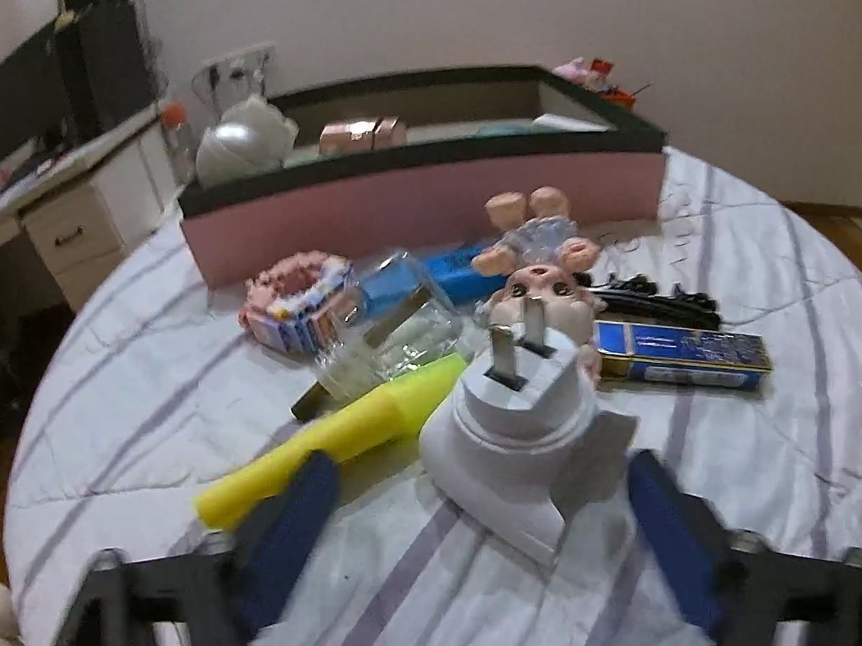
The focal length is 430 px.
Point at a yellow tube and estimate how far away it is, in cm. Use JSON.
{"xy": [396, 409], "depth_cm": 13.3}
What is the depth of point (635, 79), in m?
1.240
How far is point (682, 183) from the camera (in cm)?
28.8
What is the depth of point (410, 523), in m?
0.120
